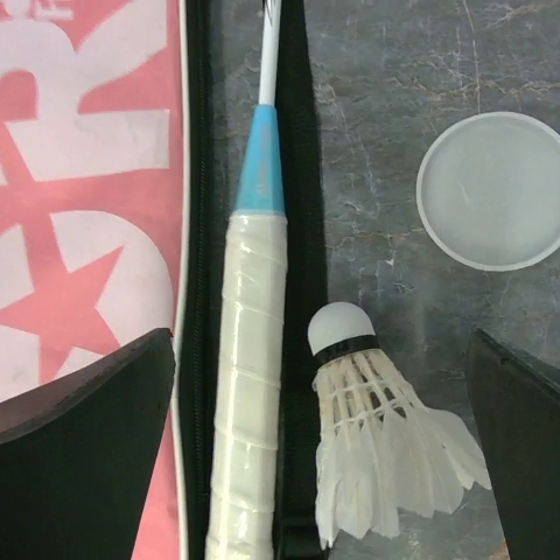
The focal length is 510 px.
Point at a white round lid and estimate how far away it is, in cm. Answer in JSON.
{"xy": [499, 187], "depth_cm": 21.1}
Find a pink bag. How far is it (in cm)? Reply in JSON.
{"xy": [8, 154], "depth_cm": 22.6}
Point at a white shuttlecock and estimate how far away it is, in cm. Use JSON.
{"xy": [400, 460], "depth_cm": 17.2}
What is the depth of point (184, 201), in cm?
21.5
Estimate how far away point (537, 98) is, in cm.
21.2
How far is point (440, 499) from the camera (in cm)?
17.0
